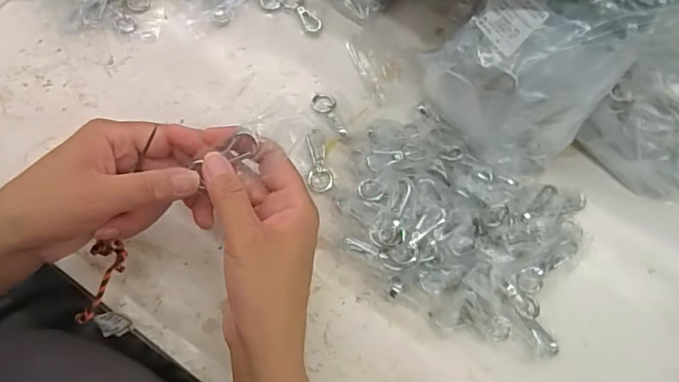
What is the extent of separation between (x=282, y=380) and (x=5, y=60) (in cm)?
40.3

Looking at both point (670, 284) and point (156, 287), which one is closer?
point (156, 287)

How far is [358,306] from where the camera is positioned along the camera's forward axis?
420mm

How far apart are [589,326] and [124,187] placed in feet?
1.286

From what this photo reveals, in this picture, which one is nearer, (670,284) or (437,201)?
(437,201)

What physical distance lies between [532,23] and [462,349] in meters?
0.259

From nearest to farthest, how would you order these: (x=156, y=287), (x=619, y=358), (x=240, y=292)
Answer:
(x=240, y=292) → (x=156, y=287) → (x=619, y=358)

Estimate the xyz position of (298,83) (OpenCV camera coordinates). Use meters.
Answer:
(-0.042, -0.105, 0.488)

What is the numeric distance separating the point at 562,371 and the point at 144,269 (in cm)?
35.1

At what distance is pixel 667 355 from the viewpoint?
0.445m

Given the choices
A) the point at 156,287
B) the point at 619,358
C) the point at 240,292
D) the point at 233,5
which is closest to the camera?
the point at 240,292

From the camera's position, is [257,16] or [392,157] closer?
[392,157]

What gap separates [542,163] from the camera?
1.478 feet

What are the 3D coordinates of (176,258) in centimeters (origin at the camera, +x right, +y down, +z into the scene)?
(-13.8, 5.7, 40.7)

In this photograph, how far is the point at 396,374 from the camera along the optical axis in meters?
0.405

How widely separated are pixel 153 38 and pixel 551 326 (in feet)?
1.468

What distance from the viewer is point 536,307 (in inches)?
16.79

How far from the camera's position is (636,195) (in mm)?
495

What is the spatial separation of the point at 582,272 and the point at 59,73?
0.512 meters

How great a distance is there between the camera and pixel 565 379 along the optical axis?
424mm

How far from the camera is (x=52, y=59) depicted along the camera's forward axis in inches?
18.13

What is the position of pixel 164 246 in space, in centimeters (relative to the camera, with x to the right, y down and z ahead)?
(-14.8, 4.7, 40.9)

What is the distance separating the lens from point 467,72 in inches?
16.76
